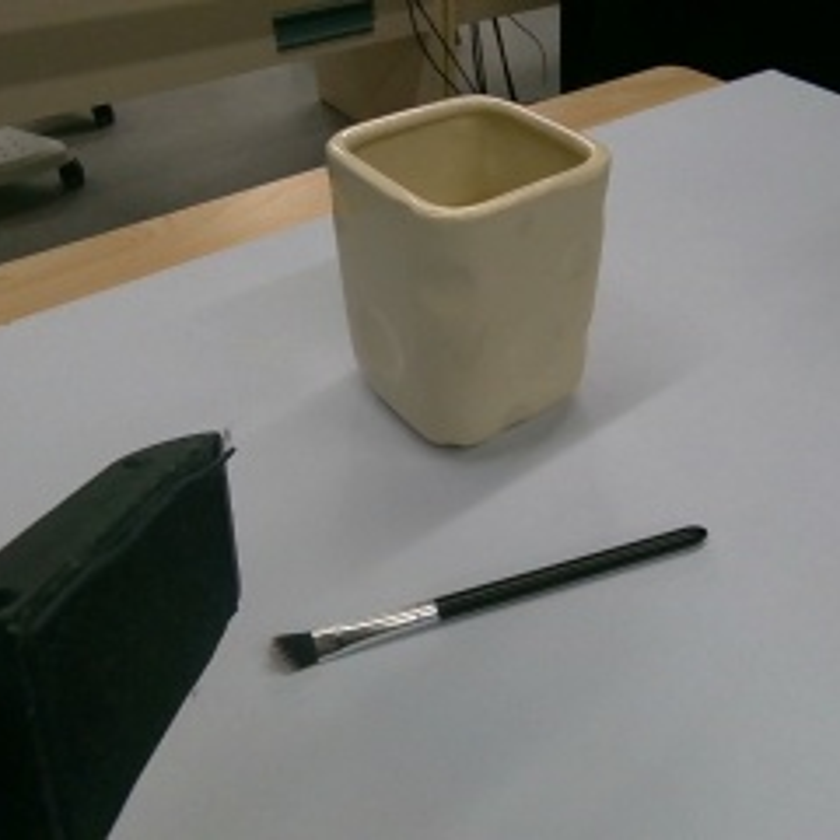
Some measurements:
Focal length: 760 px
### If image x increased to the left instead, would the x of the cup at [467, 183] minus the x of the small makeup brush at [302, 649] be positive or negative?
negative

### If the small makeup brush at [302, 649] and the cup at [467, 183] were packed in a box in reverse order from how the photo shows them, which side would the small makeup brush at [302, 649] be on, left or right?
right

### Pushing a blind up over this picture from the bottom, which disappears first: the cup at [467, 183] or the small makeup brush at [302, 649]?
the small makeup brush

